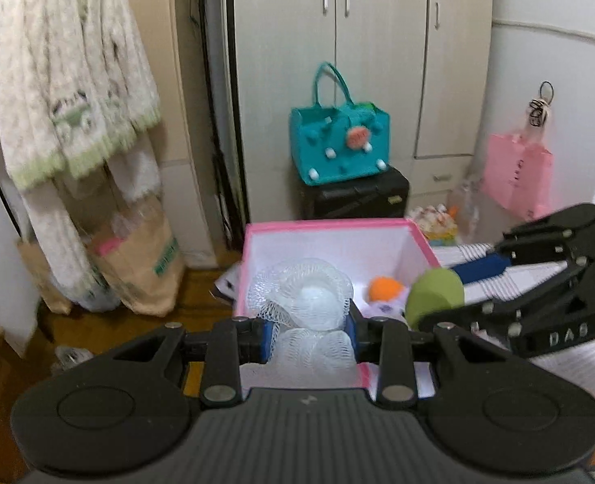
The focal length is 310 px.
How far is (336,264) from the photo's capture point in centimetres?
37.9

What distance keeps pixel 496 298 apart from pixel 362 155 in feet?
2.626

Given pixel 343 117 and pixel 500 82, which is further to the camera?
pixel 500 82

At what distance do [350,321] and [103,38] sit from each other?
90.6 cm

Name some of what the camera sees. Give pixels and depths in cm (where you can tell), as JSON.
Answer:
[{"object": "white mesh bath puff", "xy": [304, 294]}, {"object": "paper bag", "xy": [142, 260], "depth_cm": 86.7}, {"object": "green sponge", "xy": [434, 296], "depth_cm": 16.7}, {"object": "black suitcase", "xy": [356, 194], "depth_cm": 89.3}, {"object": "pink box", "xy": [328, 227], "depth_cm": 34.9}, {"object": "teal bag", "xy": [341, 146], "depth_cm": 83.6}]

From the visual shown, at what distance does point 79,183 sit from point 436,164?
4.733 feet

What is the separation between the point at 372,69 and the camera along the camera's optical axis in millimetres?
870

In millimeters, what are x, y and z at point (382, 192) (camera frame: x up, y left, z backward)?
(153, -264, -911)

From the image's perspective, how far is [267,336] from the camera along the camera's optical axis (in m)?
0.111

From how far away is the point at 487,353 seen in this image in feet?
0.231

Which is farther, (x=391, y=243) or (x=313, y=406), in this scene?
(x=391, y=243)

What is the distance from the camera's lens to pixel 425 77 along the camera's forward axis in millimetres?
916

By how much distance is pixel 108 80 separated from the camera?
0.613m

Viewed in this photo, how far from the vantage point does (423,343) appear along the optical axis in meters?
0.090

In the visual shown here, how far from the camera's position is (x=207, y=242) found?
127.9 centimetres

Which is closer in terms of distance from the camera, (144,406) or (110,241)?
(144,406)

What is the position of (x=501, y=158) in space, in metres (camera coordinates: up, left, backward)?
(0.308, -0.757, -0.912)

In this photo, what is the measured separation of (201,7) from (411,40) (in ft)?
2.497
